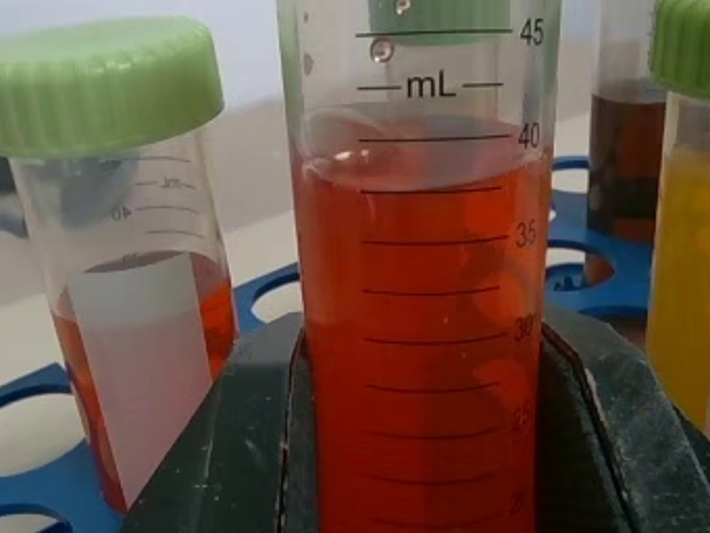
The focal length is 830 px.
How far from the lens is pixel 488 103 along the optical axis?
0.074 m

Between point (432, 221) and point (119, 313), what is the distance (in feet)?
0.222

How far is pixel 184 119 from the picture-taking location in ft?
0.376

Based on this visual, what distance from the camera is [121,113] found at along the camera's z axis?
0.360 feet

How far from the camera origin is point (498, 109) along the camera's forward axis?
74 millimetres

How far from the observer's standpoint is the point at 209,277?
5.11 inches

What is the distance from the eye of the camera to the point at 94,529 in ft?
0.444

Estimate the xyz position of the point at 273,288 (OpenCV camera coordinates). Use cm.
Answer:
(-2.1, 0.6, 21.4)

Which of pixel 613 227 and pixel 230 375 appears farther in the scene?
pixel 613 227

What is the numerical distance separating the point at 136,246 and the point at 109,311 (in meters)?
0.012

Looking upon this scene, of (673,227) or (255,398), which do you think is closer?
(255,398)

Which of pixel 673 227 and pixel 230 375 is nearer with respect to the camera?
pixel 230 375

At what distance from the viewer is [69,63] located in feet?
0.352

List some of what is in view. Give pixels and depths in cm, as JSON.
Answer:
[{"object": "red tube", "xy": [421, 384], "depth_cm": 7.8}]

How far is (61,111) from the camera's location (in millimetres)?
108

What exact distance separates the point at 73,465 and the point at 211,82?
0.253ft

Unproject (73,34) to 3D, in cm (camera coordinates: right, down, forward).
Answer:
(-4.2, -3.5, 12.2)
